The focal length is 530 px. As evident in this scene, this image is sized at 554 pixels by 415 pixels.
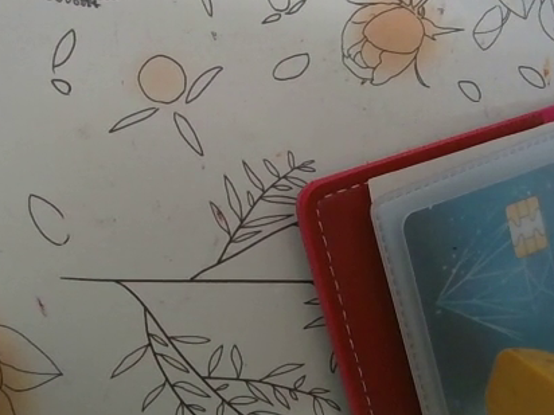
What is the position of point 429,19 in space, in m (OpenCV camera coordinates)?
(0.032, -0.040, 0.113)

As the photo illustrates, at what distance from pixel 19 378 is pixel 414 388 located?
0.251ft

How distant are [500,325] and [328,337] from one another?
3.4cm

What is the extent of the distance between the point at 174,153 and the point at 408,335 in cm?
5.7

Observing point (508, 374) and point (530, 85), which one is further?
point (530, 85)

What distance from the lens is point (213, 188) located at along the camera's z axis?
10.3 centimetres

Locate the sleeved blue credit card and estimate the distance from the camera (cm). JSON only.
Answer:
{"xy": [523, 265], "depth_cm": 11.3}

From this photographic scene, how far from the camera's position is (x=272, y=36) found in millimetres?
104

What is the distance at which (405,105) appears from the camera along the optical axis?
113 mm

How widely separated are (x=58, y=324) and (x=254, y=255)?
0.130 feet

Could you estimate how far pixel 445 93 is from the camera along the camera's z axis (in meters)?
0.12

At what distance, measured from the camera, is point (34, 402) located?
3.78 inches

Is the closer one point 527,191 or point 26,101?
point 26,101

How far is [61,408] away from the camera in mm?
97

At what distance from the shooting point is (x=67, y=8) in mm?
93

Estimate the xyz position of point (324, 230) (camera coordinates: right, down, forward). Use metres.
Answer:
(0.009, 0.004, 0.103)

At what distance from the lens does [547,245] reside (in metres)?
0.12
